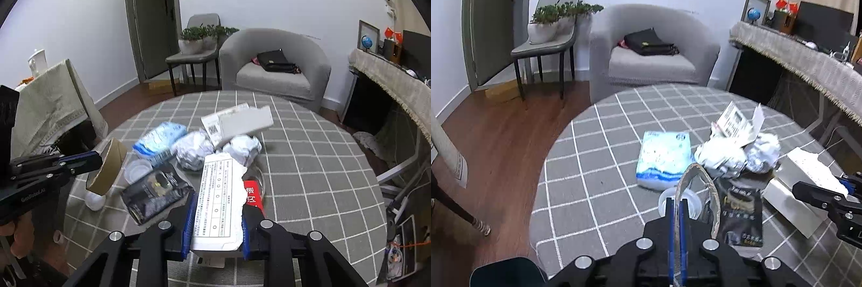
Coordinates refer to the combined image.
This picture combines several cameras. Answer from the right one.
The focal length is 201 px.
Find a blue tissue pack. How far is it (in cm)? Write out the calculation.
Location: (663, 156)
Opposite edges: (637, 161), (693, 162)
Size in the image = √((693 − 637)² + (162 − 161)²) = 56 px
Physical size ≈ 6.1 cm
Distance from the camera = focal length × physical size / size in the image = 201 × 6.1 / 56 = 21.9 cm
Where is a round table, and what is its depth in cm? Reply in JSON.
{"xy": [587, 146], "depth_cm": 22.6}
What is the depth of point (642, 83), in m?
1.02
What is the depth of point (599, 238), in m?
0.15
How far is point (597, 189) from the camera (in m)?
0.18
